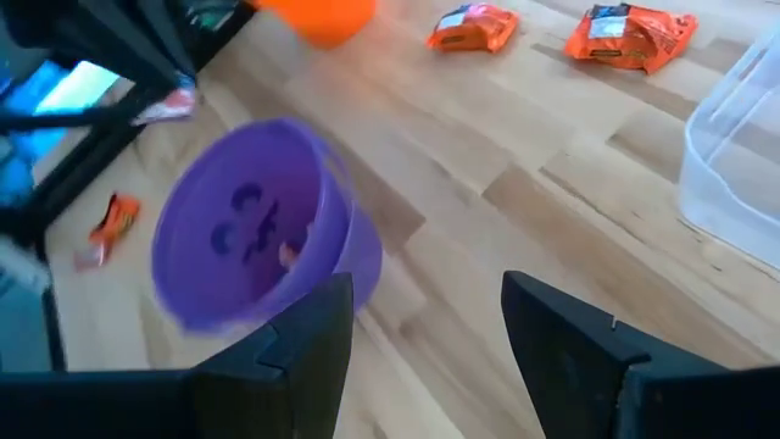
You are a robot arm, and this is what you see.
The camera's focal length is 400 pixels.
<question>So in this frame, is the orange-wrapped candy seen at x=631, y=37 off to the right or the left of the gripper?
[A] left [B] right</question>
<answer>B</answer>
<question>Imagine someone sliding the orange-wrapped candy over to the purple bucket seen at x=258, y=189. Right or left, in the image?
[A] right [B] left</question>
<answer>B</answer>
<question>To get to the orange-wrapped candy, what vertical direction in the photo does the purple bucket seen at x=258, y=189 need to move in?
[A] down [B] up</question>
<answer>B</answer>
